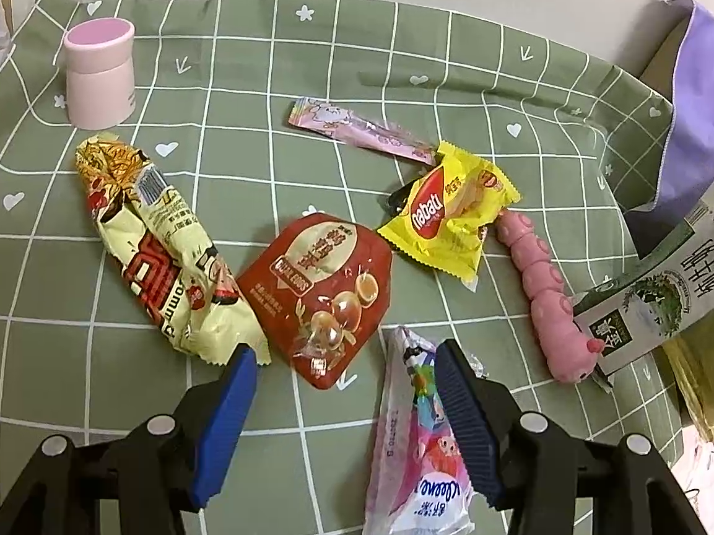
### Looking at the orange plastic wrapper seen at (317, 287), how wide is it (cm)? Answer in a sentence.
The physical width of the orange plastic wrapper seen at (317, 287) comes out to 7.7cm.

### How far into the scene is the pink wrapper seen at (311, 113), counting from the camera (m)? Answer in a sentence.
The distance from the camera to the pink wrapper seen at (311, 113) is 0.270m.

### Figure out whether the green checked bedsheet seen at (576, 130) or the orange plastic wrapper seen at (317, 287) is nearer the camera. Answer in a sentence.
Of the orange plastic wrapper seen at (317, 287) and the green checked bedsheet seen at (576, 130), nearest the camera position is the orange plastic wrapper.

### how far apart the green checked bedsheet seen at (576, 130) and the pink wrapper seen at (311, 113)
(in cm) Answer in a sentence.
The segment joining the green checked bedsheet seen at (576, 130) and the pink wrapper seen at (311, 113) has a length of 26.5cm.

